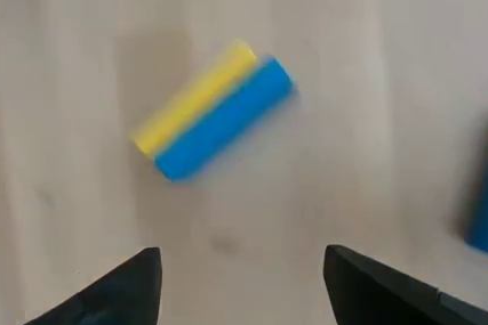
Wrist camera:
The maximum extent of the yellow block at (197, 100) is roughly 2.8 in.
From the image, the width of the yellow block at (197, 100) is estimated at 0.6 in.
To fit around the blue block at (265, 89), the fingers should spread 0.7 in.
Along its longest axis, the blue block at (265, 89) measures 2.9 in.
